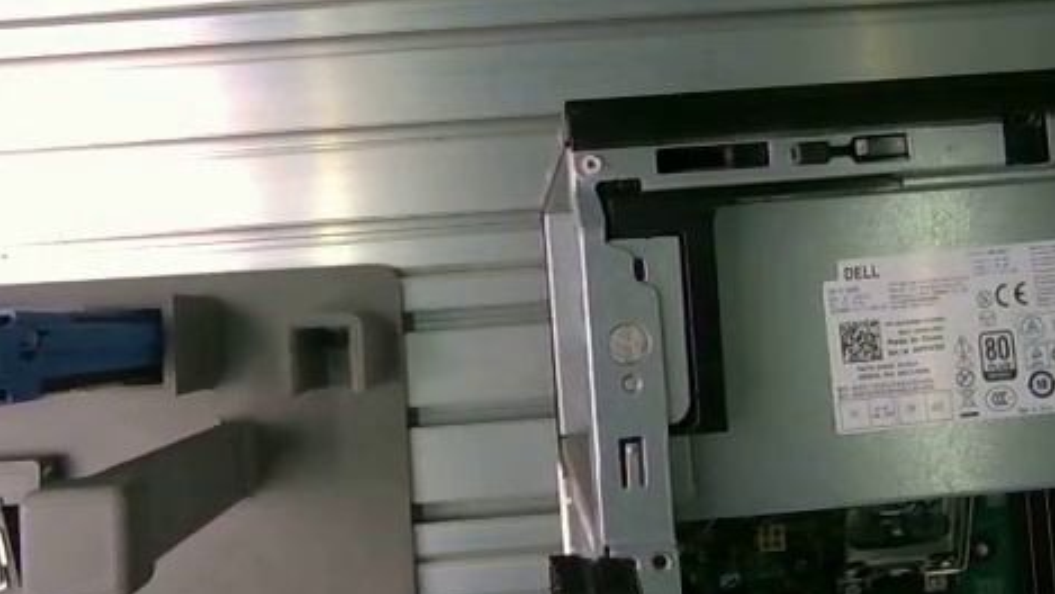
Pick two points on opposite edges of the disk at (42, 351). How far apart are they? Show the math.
Actual size ≈ 2.4 cm
Edge pixels: (40, 312), (46, 395)
Size in the image = √((46 − 40)² + (395 − 312)²) = 83 px
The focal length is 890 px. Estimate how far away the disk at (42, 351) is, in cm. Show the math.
Depth = focal length × actual size / size in the image = 890 × 2.4 / 83 = 25.7 cm
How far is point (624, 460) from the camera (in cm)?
20.0
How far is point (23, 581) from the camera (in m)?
0.223
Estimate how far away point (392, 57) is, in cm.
37.9
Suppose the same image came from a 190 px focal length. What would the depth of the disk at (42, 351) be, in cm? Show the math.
Depth = focal length × actual size / size in the image = 190 × 2.4 / 83 = 5.5 cm
